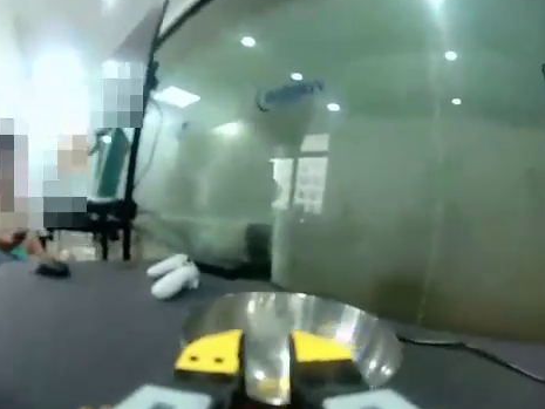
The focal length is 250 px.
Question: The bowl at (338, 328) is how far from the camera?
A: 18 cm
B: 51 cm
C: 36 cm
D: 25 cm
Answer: D

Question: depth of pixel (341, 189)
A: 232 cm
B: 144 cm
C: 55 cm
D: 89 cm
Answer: C

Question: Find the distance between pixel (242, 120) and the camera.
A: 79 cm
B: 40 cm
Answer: A

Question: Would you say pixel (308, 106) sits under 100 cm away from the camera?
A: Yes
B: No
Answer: A

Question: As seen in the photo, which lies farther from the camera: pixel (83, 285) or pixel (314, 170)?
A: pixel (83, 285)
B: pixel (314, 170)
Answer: B

